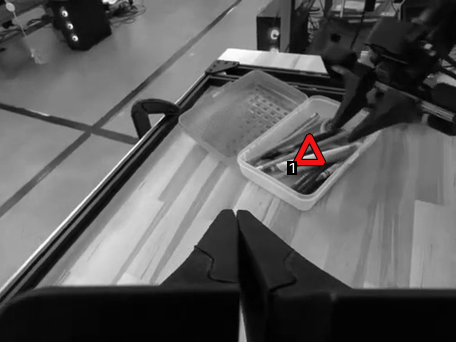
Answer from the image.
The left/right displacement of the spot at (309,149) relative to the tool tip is 14.0 centimetres right.
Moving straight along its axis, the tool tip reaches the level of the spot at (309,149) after 36.2 centimetres.
